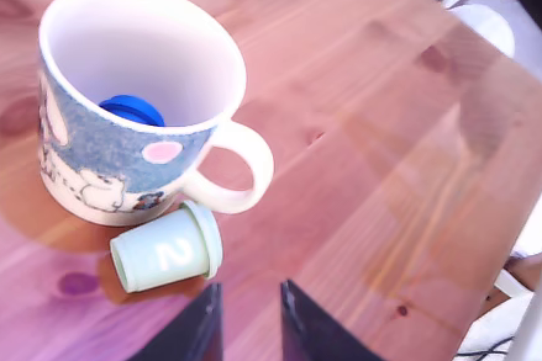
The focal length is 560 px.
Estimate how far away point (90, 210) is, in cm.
25.2
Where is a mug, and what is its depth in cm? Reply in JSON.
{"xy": [115, 38], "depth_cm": 25.8}
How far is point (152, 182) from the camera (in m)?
0.232
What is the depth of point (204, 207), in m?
0.248
